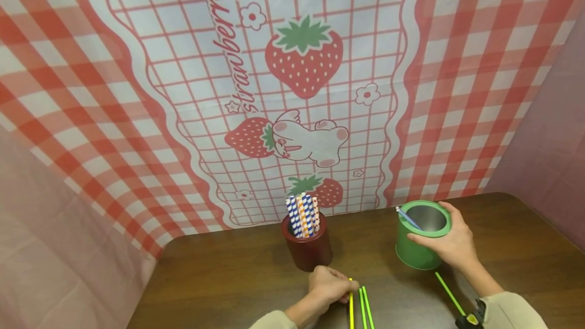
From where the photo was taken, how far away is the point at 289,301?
0.541m

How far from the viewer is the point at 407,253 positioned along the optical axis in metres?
0.534

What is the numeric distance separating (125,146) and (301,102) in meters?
0.379

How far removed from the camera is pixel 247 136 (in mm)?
510

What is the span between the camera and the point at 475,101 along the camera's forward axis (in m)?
0.493

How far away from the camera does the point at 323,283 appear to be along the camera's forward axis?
0.462 metres

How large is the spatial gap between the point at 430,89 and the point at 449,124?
11.4 cm

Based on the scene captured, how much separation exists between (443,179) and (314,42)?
0.504 metres

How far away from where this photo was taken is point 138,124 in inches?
29.99

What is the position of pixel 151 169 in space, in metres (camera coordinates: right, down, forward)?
(-0.318, 0.012, 0.566)

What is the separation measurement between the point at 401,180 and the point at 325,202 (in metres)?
0.205

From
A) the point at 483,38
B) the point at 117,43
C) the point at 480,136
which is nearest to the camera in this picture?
the point at 117,43

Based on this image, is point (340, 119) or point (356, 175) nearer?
point (340, 119)

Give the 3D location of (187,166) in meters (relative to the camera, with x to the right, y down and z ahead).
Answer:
(-0.237, 0.005, 0.563)

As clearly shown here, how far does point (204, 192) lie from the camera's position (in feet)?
2.063

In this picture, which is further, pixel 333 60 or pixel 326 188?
pixel 326 188

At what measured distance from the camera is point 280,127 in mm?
492

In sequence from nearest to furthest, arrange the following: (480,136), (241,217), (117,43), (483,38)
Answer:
(117,43) → (483,38) → (480,136) → (241,217)

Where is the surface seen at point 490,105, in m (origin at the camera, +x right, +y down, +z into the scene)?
(0.411, -0.136, 0.502)

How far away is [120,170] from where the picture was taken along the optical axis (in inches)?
22.24

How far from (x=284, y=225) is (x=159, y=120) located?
13.52 inches

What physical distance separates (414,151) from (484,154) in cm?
18.3

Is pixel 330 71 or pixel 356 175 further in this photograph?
pixel 356 175
